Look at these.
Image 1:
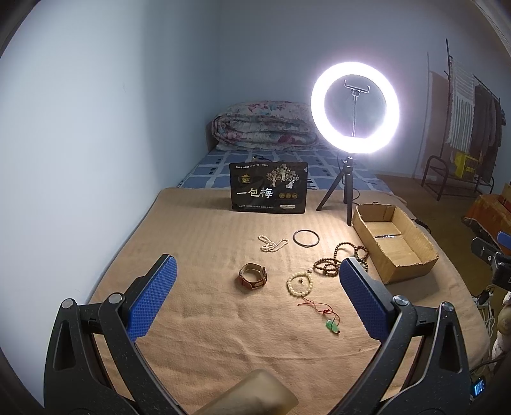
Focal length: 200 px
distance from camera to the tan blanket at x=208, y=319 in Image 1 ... 31.8 centimeters
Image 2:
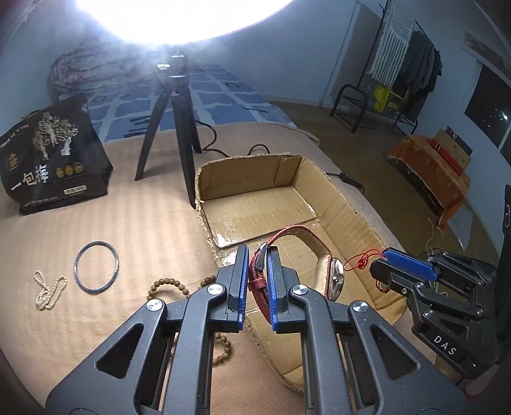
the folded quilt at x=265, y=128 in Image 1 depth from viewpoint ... 123.3 centimeters
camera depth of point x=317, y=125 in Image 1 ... 49.7 centimeters
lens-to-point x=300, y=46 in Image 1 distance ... 121.9 centimeters
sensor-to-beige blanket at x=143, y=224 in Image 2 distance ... 23.8 centimeters
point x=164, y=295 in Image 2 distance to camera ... 18.4 centimeters
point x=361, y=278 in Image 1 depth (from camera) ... 8.2 centimeters
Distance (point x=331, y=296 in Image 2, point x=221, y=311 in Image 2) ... 8.0 centimeters
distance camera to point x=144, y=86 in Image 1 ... 49.9 centimeters
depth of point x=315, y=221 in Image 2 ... 28.8 centimeters
